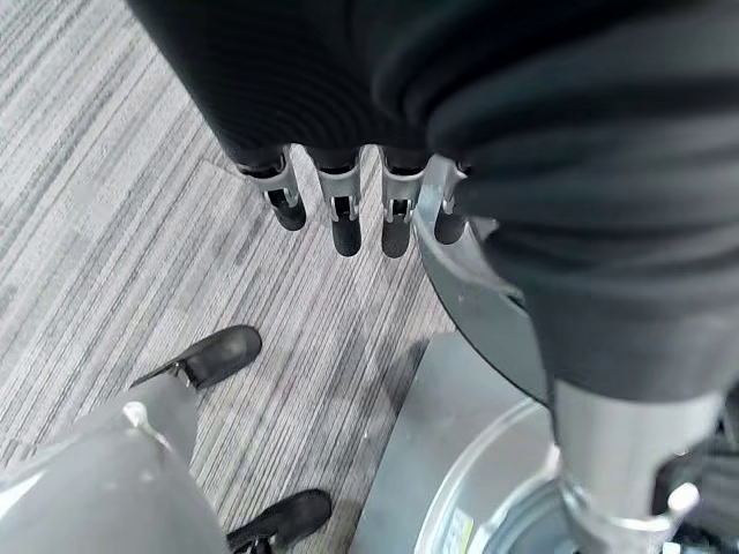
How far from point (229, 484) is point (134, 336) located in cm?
24.8

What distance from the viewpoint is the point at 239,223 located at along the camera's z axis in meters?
0.55

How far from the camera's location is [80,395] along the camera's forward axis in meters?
0.48

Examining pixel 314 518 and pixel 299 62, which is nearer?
pixel 299 62

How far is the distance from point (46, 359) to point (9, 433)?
100 millimetres

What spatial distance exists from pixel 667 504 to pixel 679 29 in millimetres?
79

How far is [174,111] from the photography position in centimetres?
54.2

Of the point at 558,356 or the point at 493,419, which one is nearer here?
the point at 558,356

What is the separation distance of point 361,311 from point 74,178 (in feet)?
1.48

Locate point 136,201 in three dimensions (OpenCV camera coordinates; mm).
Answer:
(-346, -140, 519)

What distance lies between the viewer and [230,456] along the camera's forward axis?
520 millimetres

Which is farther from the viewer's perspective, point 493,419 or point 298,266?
point 298,266

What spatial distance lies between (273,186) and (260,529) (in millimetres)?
519

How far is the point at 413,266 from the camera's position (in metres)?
0.64

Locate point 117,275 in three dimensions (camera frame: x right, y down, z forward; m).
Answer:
(-0.365, -0.033, 0.506)

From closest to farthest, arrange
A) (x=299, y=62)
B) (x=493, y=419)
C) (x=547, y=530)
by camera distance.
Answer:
(x=299, y=62) → (x=547, y=530) → (x=493, y=419)

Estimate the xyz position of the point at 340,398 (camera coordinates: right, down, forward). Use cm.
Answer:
(-6.1, 16.1, 57.7)

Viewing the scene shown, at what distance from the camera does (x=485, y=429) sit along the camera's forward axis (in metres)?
0.39

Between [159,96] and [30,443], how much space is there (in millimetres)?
511

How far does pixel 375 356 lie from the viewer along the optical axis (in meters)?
0.60

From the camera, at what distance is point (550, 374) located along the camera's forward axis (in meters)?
0.07

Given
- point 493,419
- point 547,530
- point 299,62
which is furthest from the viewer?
point 493,419

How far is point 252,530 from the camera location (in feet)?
1.61
